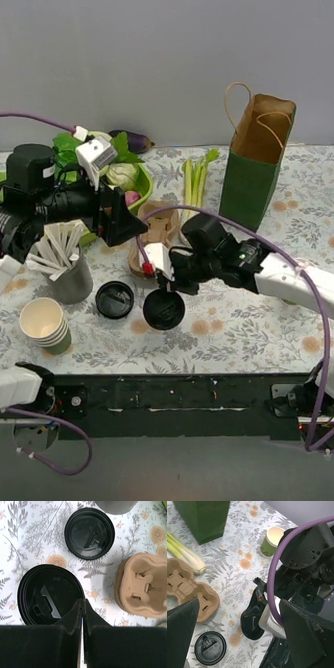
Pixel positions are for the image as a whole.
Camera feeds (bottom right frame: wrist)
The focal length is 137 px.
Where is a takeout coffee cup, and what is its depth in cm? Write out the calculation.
Pixel: (272, 541)
Edges: (264, 556), (277, 526)
Size in the image = sqrt((277 - 264)^2 + (556 - 526)^2) = 33 px
Physical size: about 12.2 cm
Depth = focal length * physical size / size in the image = 137 * 12.2 / 33 = 50.6 cm
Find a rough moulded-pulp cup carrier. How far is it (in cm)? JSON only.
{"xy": [187, 588], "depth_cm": 39.8}
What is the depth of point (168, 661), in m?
0.088
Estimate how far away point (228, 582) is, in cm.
51.1
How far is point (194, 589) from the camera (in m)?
0.413
